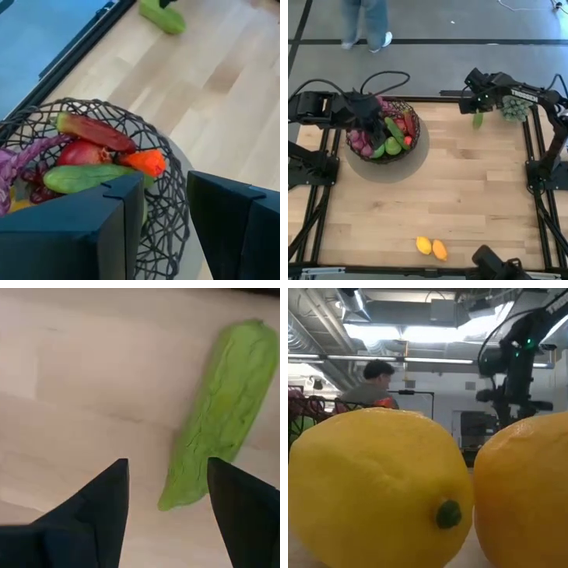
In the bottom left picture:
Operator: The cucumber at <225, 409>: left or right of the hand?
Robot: Right.
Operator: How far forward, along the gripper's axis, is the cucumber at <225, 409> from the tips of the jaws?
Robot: 45 millimeters.
